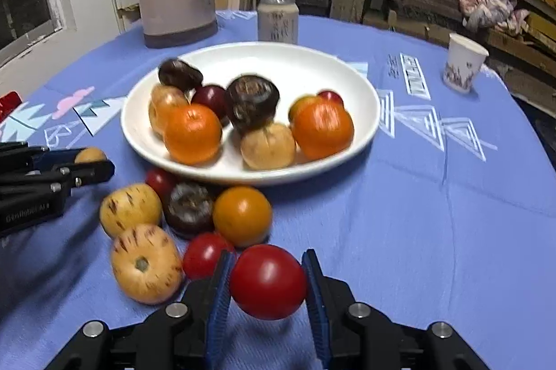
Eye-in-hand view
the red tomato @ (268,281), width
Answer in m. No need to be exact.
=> Probably around 0.03 meters.
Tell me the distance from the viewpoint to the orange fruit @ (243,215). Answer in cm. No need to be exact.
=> The camera is 17 centimeters from the orange fruit @ (243,215).
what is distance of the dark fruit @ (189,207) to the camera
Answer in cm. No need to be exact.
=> 18 centimeters.
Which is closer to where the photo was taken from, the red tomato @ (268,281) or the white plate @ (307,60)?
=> Going with the red tomato.
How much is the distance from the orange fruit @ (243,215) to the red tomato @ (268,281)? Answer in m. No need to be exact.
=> Around 0.07 meters, point to point.
